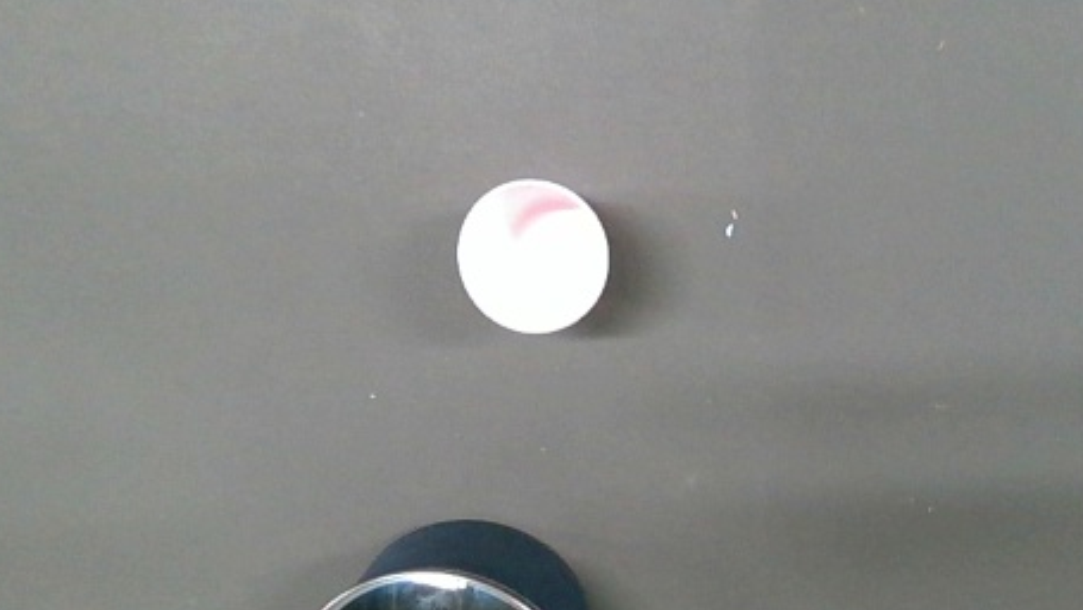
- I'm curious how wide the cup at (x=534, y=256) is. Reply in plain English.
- A gripper closing on the cup at (x=534, y=256) needs an opening of about 7.7 cm.
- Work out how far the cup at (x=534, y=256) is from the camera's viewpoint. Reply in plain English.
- The camera is separated from the cup at (x=534, y=256) by 47.8 cm.
